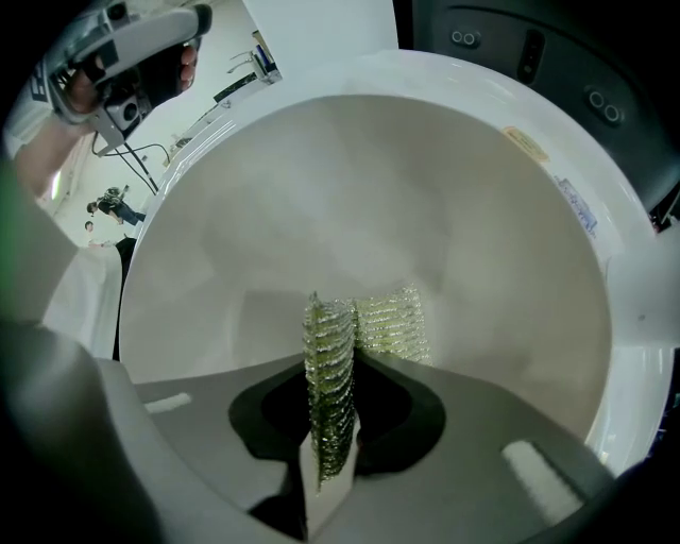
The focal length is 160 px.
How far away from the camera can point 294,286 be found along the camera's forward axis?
0.104 meters

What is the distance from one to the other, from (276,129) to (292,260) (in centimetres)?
10.2

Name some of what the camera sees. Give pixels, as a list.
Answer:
- green-gold mesh scrubber (361, 330)

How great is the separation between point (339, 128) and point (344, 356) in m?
0.144

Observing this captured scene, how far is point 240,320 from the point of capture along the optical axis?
10.9 centimetres

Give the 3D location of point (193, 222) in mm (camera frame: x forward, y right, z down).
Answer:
(108, -128, -43)

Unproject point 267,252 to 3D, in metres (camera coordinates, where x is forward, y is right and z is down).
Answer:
(0.106, -0.052, -0.014)

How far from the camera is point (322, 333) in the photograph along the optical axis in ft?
0.254

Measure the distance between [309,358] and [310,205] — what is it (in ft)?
0.302

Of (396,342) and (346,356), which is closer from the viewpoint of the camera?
(346,356)

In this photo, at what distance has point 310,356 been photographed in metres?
0.074

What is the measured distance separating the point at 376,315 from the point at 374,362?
33 millimetres

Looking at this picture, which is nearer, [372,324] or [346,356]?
[346,356]

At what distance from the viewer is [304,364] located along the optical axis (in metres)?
0.078

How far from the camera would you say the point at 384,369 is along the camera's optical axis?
7.1cm

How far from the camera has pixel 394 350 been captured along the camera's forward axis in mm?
101

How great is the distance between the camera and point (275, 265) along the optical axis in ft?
0.348
